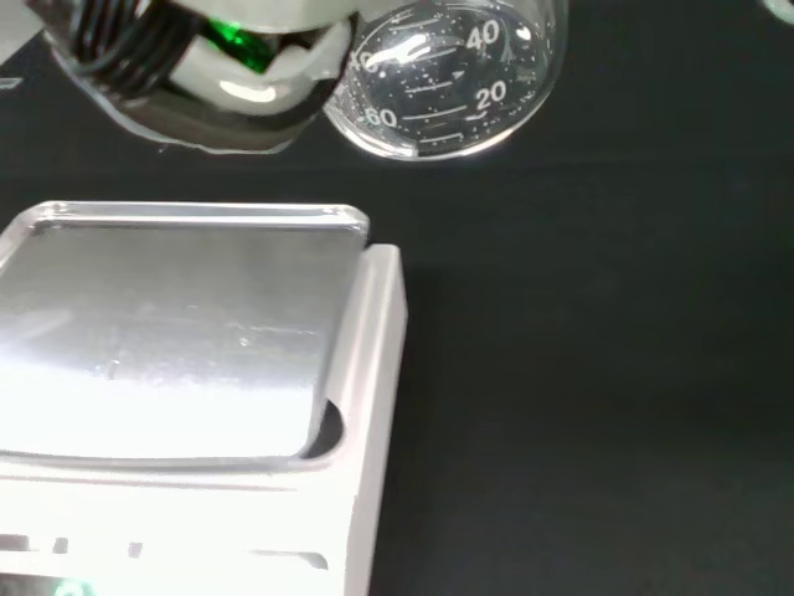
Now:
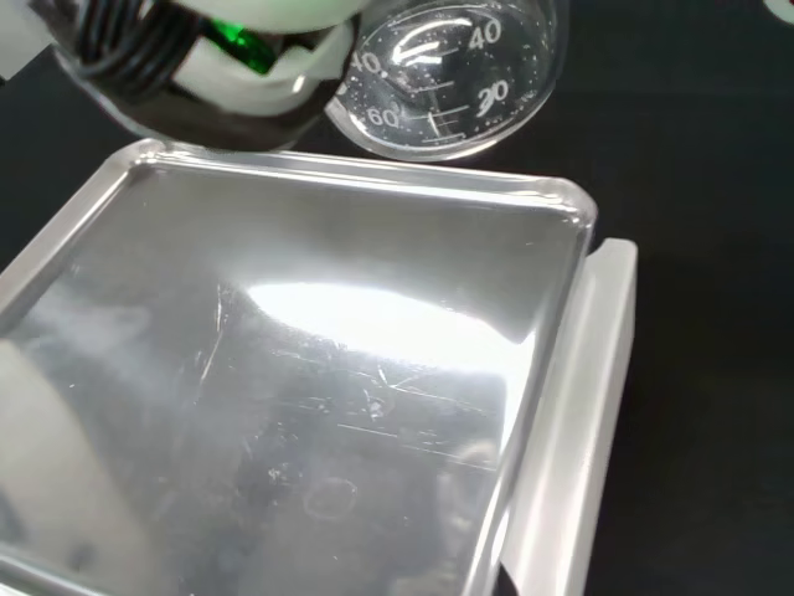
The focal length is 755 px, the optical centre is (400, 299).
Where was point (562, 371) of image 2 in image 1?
[357, 316]
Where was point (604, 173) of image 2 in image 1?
[382, 218]
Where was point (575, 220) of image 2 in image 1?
[356, 228]
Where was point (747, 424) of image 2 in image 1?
[479, 354]
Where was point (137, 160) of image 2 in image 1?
[38, 218]
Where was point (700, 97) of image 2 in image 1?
[441, 167]
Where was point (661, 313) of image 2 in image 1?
[425, 299]
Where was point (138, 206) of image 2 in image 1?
[44, 249]
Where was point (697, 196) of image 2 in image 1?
[443, 228]
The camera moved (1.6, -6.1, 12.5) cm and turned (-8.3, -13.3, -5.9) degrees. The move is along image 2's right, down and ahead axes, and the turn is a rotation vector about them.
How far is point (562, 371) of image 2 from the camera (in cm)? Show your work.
Match in image 1: (357, 316)
Lens distortion: small
Corrected for the turn = (357, 316) rotated by (8.3, 13.3, 5.9) degrees = (538, 210)
Parallax in y = 210 - 371 = -161 px
Pixels from centre = 210 - 299 = -89 px
Depth = (focal length * move down - pixels from centre * move ahead) / parallax = (755 * (-6.1) - (-89) * 12.5) / (-161) = (-4605.5 - (-1112.5)) / (-161) = -3493 / (-161) = 21.7 cm
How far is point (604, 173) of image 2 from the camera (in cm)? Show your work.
Match in image 1: (382, 218)
Lens distortion: small
Corrected for the turn = (382, 218) rotated by (8.3, 13.3, 5.9) degrees = (576, 109)
Parallax in y = 109 - 173 = -64 px
Pixels from centre = 109 - 299 = -190 px
Depth = (focal length * move down - pixels from centre * move ahead) / parallax = (755 * (-6.1) - (-190) * 12.5) / (-64) = (-4605.5 - (-2375)) / (-64) = -2230.5 / (-64) = 34.9 cm
